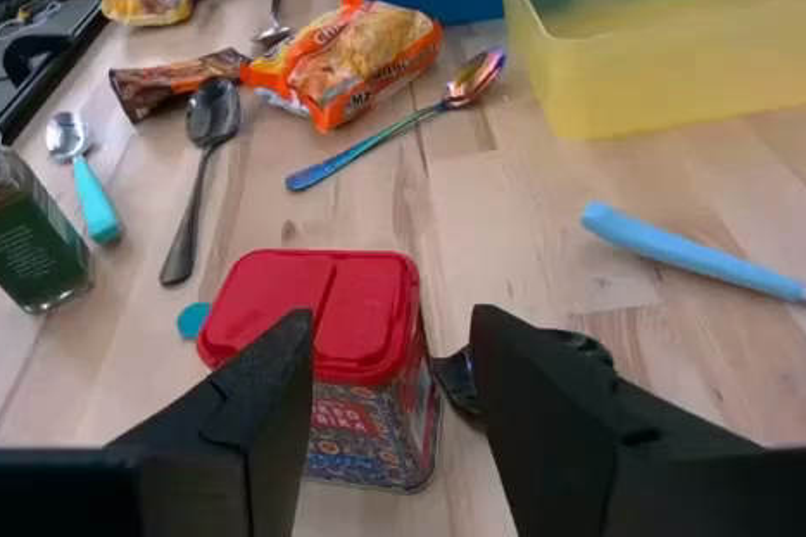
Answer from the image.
- Pick true or false: the orange noodle packet @ (346,56) is to the left of the dark spoon @ (213,113).
[1] true [2] false
- [2]
- If this photo were flipped top-to-bottom, would the iridescent spoon @ (475,78) be to the left or right of the orange noodle packet @ (346,56)?
[1] right [2] left
- [1]
- Relative to the teal-handled spoon @ (81,175), is a leftward gripper move in the camera view a move away from or toward it?
[1] toward [2] away from
- [1]
- Rebuilding this photo as paper cutout layers, should the dark spoon @ (213,113) be placed behind the green-capped herb jar @ (2,211)?
[1] yes [2] no
- [1]
- True or false: from the camera, it is false that the teal-handled spoon @ (81,175) is left of the dark spoon @ (213,113)?
[1] false [2] true
- [1]
- Turning the picture 90 degrees anticlockwise into portrait, which half would hold the blue-handled utensil @ (698,254), the top or bottom?
[1] bottom [2] top
- [2]
